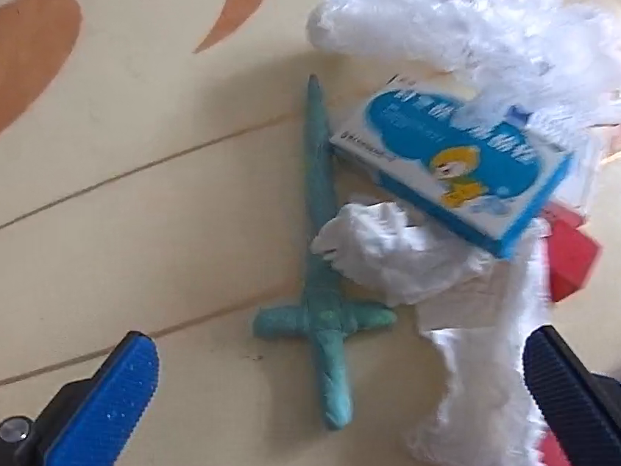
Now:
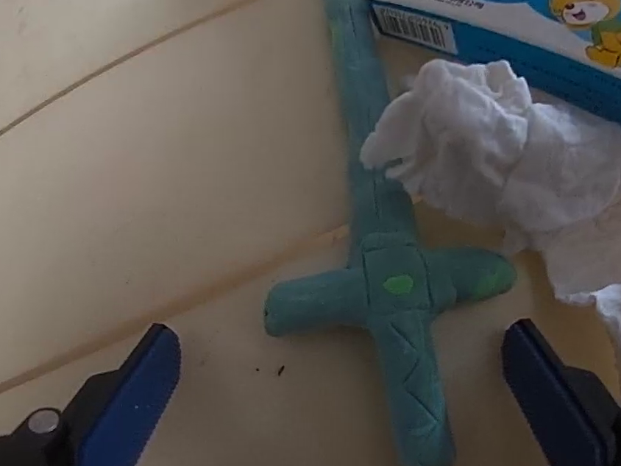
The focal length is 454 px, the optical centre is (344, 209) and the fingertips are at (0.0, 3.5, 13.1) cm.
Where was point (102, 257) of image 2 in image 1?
[154, 285]
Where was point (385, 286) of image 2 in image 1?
[319, 316]
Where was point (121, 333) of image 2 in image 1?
[163, 330]
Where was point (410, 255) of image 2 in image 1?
[334, 301]
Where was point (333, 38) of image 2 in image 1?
[306, 166]
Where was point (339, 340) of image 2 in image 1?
[292, 343]
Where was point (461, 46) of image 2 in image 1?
[380, 181]
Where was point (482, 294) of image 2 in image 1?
[372, 326]
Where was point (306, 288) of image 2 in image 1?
[277, 313]
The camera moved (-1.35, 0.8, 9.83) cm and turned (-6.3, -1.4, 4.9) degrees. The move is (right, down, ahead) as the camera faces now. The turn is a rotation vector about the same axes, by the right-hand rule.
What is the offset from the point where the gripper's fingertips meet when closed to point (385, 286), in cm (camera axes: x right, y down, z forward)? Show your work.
Match in image 1: (319, 316)
Lens distortion: small
Without the rotation = (319, 316) rotated by (6.3, 1.4, -4.9) degrees = (337, 266)
Disparity in x = 337 - 385 = -48 px
Pixels from centre = 337 - 344 = -7 px
Depth = (focal length * move right - pixels from centre * move ahead) / disparity = (454 * (-1.35) - (-7) * 9.83) / (-48) = (-612.9 - (-68.81)) / (-48) = -544.09 / (-48) = 11.3 cm
Right of the camera = (x - centre x) * depth / focal length = (385 - 344) * 11.3 / 454 = 1.0 cm
Down from the camera = (y - centre y) * depth / focal length = (286 - 209) * 11.3 / 454 = 1.9 cm
Offset = (right, down, depth) - fingertips = (1.0, 1.9, 11.3) - (0.0, 3.5, 13.1) = (1.0, -1.6, -1.8) cm
Is that point where the fingertips would close? no
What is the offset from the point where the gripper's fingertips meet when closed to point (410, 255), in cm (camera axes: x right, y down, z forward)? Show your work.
Match in image 1: (334, 301)
Lens distortion: small
Without the rotation = (334, 301) rotated by (6.3, 1.4, -4.9) degrees = (351, 250)
Disparity in x = 351 - 410 = -59 px
Pixels from centre = 351 - 344 = 7 px
Depth = (focal length * move right - pixels from centre * move ahead) / disparity = (454 * (-1.35) - 7 * 9.83) / (-59) = (-612.9 - 68.81) / (-59) = -681.71 / (-59) = 11.6 cm
Right of the camera = (x - centre x) * depth / focal length = (410 - 344) * 11.6 / 454 = 1.7 cm
Down from the camera = (y - centre y) * depth / focal length = (255 - 209) * 11.6 / 454 = 1.2 cm
Offset = (right, down, depth) - fingertips = (1.7, 1.2, 11.6) - (0.0, 3.5, 13.1) = (1.7, -2.3, -1.5) cm
Is that point where the fingertips would close? no
